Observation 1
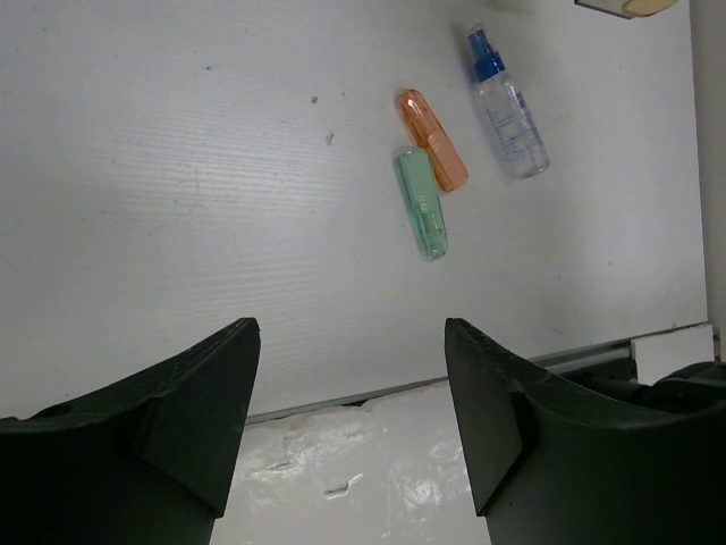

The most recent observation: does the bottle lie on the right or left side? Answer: right
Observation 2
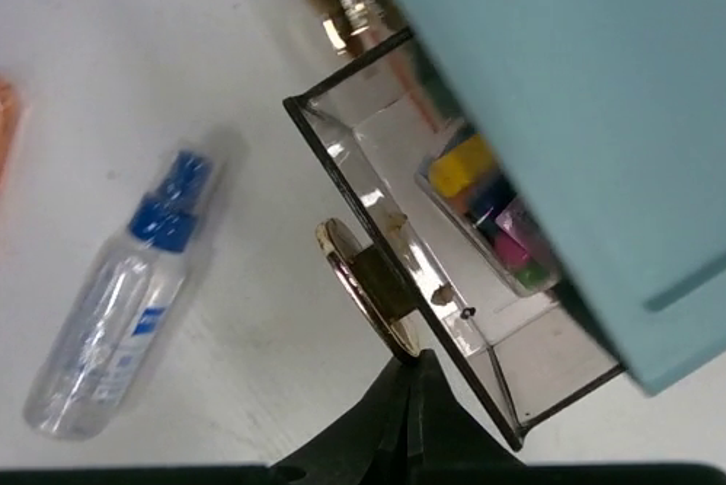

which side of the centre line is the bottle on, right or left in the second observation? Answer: left
